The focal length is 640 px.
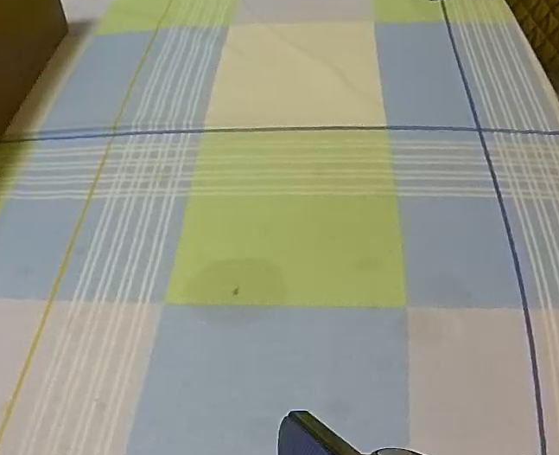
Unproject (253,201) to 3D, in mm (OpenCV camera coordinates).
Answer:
(-18, -18, 452)

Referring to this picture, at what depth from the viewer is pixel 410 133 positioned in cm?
49.6

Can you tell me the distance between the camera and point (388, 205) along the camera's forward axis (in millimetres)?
442

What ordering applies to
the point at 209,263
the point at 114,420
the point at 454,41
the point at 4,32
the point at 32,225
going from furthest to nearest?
1. the point at 454,41
2. the point at 4,32
3. the point at 32,225
4. the point at 209,263
5. the point at 114,420

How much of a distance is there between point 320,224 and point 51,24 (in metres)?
0.37

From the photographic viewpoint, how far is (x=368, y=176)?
1.526ft

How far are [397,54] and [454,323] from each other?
0.30m

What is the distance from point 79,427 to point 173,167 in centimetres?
22.1

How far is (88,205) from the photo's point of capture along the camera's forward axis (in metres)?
0.46

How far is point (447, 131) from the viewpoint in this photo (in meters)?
0.50

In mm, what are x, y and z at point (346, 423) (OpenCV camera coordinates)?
(37, 101, 328)

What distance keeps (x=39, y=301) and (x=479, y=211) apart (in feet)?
0.99

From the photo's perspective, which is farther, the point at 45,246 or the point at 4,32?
the point at 4,32

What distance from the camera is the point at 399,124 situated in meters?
0.51

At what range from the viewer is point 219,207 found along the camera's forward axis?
1.479ft

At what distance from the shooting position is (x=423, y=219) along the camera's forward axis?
431 millimetres

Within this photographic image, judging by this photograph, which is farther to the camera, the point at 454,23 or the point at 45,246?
the point at 454,23

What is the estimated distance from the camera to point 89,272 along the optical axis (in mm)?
412

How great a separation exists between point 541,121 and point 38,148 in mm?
421

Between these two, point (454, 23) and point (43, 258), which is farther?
point (454, 23)

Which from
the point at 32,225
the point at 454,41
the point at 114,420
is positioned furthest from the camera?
the point at 454,41

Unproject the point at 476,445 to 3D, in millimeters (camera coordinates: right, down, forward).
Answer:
(107, 109, 314)

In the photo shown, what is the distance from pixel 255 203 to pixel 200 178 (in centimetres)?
5.1
